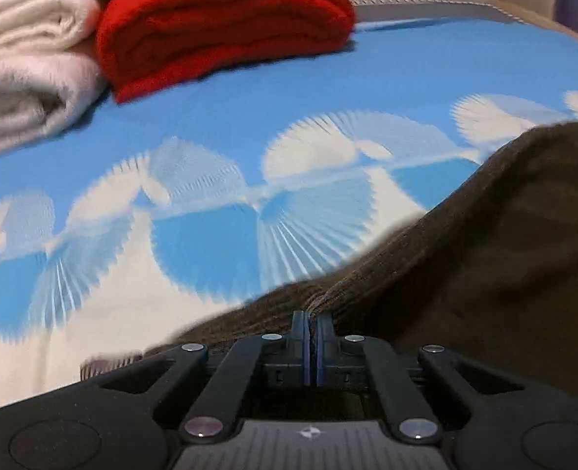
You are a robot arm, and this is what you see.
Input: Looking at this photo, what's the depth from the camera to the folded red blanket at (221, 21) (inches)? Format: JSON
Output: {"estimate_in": 25.8}
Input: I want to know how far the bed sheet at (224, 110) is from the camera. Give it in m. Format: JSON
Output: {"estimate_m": 0.623}
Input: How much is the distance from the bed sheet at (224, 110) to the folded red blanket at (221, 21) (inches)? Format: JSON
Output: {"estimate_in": 8.7}
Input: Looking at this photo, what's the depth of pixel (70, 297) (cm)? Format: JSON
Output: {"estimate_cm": 35.9}
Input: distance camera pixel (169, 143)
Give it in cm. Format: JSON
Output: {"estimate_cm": 56.0}
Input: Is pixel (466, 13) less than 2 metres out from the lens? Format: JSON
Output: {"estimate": true}
